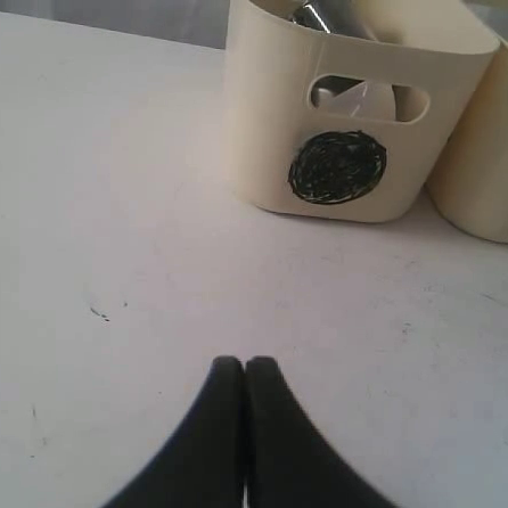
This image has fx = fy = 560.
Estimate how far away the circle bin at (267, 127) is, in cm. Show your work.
Actual size ≈ 15.5 cm
Opposite edges: (229, 111), (463, 111)
Apparent size = 463 - 229 = 234 px
Distance = focal length × actual size / apparent size = 560 × 15.5 / 234 = 37.1 cm
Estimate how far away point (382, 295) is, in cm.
37.1
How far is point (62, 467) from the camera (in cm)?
23.8
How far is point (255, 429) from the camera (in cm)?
8.8
